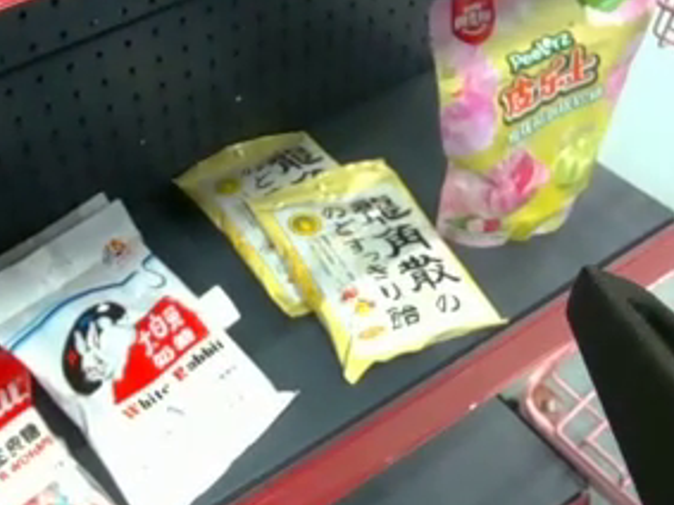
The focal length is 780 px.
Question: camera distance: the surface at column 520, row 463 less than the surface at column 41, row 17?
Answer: nope

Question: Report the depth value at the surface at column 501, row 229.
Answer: 665 mm

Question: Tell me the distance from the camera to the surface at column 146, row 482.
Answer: 487 mm

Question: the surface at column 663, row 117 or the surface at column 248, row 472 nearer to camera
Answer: the surface at column 248, row 472

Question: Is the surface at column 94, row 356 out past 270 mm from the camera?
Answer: yep

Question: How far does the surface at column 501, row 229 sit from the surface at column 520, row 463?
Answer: 435 mm

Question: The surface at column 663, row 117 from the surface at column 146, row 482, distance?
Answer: 1297 mm

